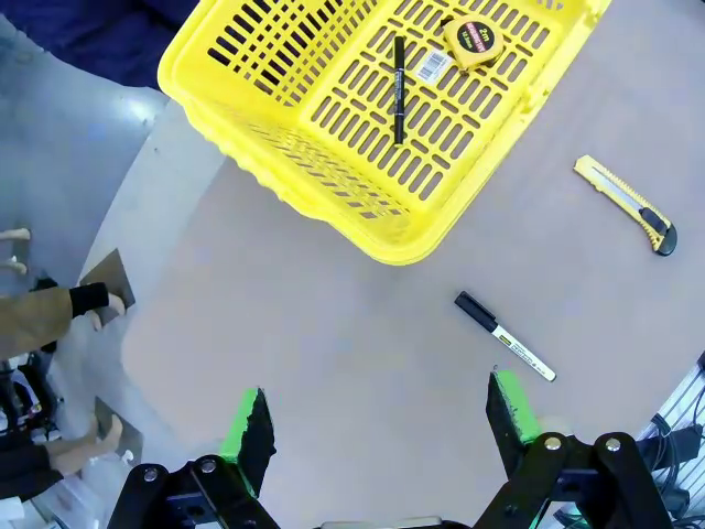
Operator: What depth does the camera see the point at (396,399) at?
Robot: 425 millimeters
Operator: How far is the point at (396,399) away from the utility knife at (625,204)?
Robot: 327 millimeters
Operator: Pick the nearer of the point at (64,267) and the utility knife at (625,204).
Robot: The utility knife at (625,204)
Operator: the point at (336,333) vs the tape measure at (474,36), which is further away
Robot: The point at (336,333)
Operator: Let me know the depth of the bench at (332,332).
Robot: 442 millimeters
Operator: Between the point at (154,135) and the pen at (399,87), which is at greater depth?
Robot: The point at (154,135)
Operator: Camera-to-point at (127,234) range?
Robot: 1647 millimeters
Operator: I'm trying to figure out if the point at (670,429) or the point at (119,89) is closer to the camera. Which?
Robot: The point at (670,429)
